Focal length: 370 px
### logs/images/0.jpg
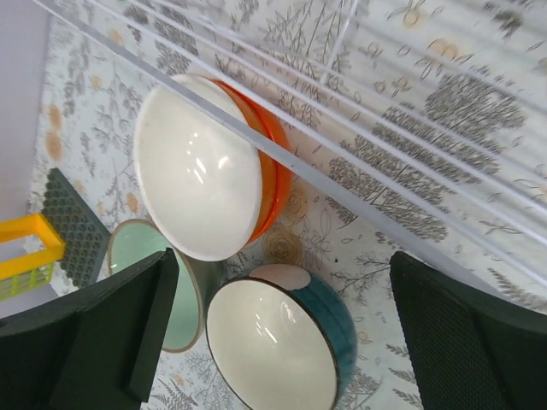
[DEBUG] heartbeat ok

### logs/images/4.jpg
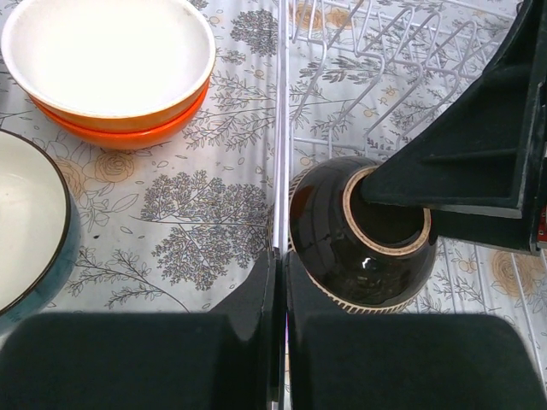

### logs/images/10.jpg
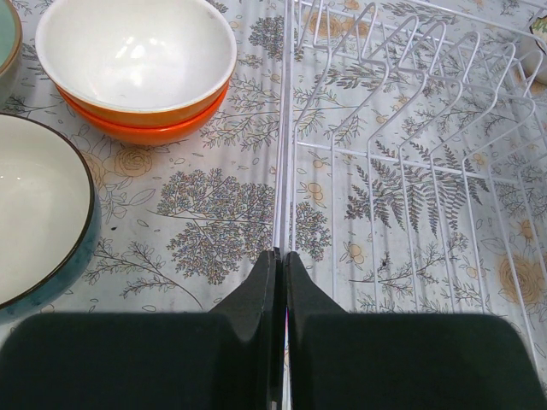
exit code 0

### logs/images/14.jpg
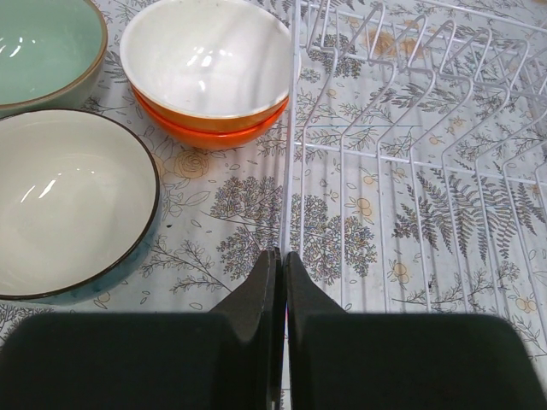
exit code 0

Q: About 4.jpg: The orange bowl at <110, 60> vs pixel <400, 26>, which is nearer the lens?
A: The orange bowl at <110, 60> is nearer the lens.
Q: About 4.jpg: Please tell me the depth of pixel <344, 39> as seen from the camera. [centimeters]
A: About 38.0 centimeters.
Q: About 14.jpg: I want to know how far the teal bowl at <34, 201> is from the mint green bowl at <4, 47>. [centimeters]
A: Close to 11.5 centimeters.
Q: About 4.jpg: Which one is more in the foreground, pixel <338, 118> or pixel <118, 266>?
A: pixel <118, 266>
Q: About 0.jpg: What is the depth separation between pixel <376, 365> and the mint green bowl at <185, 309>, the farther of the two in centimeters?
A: by 6.0 centimeters
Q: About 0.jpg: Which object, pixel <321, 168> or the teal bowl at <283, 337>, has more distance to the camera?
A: The teal bowl at <283, 337>.
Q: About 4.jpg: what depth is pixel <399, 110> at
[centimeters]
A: About 35.5 centimeters from the camera.
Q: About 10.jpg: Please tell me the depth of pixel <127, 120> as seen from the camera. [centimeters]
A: Close to 21.6 centimeters.
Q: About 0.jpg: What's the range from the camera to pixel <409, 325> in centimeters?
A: Close to 12.3 centimeters.
